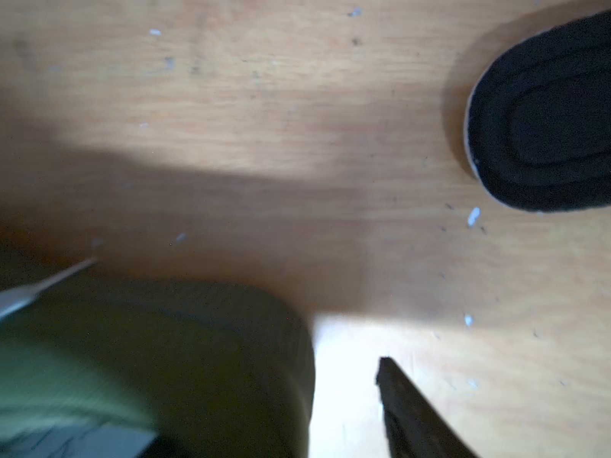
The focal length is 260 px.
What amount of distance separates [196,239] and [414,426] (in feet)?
0.358

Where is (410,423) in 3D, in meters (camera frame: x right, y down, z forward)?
(0.027, 0.046, 0.067)

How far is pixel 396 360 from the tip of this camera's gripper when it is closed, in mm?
56

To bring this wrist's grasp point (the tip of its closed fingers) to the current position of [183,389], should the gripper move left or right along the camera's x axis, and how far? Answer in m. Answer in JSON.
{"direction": "left", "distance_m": 0.031}

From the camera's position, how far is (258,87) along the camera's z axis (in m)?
0.116

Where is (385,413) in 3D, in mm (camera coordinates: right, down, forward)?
(28, 61, 92)

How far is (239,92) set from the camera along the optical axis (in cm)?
11.7

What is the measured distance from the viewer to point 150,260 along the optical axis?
0.420 ft

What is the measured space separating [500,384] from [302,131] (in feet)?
0.467

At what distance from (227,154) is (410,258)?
9.7 cm

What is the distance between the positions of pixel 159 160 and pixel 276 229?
6.6 centimetres

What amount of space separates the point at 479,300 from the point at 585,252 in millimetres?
47

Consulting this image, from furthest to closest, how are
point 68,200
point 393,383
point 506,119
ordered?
1. point 68,200
2. point 506,119
3. point 393,383

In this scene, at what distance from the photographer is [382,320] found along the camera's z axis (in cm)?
12.4

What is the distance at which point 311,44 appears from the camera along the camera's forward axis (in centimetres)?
11.3

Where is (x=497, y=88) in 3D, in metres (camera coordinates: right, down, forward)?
(0.076, -0.052, 0.105)

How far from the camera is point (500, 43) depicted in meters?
0.109

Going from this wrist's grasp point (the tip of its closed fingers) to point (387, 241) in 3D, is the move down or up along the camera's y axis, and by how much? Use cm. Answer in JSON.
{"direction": "up", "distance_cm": 4.5}

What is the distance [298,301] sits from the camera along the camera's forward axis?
126 mm

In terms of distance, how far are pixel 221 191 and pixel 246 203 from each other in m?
0.013

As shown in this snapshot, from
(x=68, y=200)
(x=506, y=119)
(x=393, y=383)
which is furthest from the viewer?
(x=68, y=200)

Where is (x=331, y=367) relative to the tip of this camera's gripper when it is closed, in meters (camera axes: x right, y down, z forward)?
(0.016, 0.014, 0.032)

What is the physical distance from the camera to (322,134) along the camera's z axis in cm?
11.7

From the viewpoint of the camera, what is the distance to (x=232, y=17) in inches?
4.48

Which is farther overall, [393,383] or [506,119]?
[506,119]

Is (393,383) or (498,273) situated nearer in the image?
(393,383)

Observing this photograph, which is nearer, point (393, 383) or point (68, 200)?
point (393, 383)
